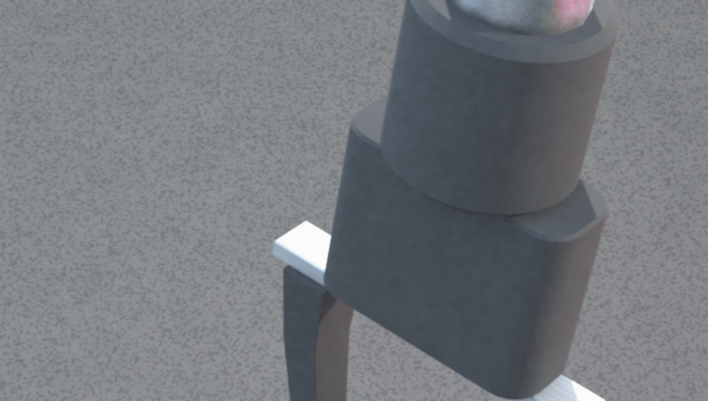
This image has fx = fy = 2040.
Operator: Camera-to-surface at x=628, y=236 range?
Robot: 2.42 m or so.
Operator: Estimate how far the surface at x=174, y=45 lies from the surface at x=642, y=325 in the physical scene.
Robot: They're about 0.77 m apart.
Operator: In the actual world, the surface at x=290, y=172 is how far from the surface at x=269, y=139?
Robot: The distance is about 0.07 m.
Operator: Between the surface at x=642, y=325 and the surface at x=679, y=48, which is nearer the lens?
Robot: The surface at x=642, y=325 is closest.
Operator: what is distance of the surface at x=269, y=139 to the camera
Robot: 2.55 m or so.
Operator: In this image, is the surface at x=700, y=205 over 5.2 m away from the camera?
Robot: Nope
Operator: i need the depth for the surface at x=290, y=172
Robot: 2.50 m, roughly.
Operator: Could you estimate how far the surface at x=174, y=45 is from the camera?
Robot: 2.70 m or so.
